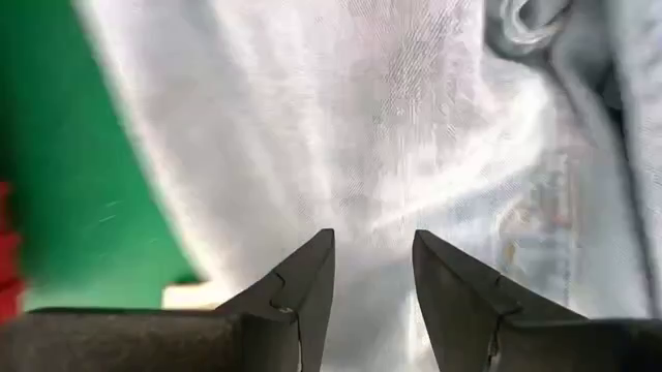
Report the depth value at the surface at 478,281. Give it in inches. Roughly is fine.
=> 3
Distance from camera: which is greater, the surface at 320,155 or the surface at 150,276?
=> surface at 150,276
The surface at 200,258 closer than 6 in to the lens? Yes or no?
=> no
